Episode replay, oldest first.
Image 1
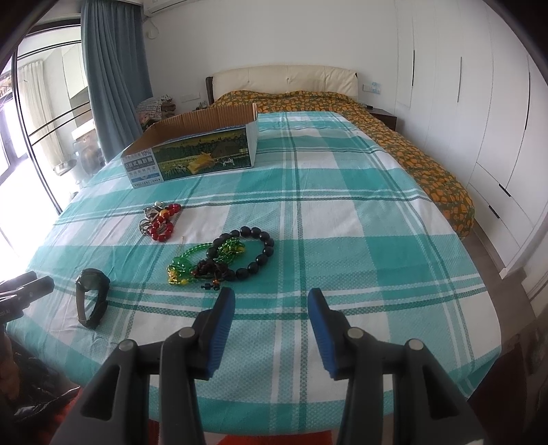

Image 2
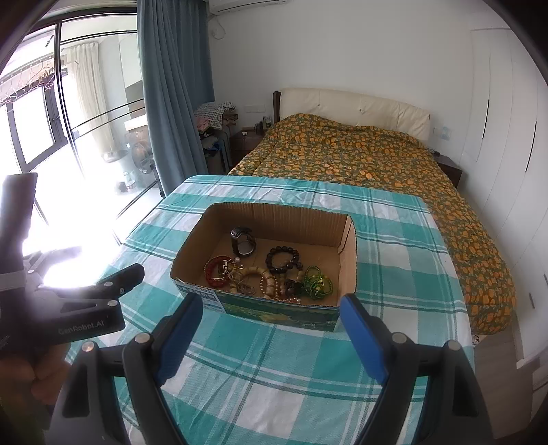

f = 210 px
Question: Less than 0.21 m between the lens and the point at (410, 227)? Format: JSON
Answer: {"result": false}

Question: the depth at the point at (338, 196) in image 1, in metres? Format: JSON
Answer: {"result_m": 0.297}

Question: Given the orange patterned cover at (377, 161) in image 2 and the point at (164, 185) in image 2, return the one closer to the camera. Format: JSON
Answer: {"result": "orange patterned cover at (377, 161) in image 2"}

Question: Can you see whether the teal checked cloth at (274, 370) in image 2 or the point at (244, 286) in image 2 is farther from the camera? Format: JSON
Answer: {"result": "point at (244, 286) in image 2"}

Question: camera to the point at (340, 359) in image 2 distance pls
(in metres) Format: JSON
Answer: {"result_m": 0.271}

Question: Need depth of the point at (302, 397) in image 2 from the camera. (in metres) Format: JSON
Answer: {"result_m": 0.234}

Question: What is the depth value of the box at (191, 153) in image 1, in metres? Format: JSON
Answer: {"result_m": 0.347}

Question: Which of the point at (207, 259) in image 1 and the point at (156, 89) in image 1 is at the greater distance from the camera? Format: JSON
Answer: {"result": "point at (156, 89) in image 1"}

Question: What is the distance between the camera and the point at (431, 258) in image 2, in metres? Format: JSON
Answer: {"result_m": 0.389}

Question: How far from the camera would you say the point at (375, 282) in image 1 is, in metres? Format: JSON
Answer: {"result_m": 0.191}

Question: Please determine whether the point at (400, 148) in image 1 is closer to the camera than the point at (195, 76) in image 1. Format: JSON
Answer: {"result": true}

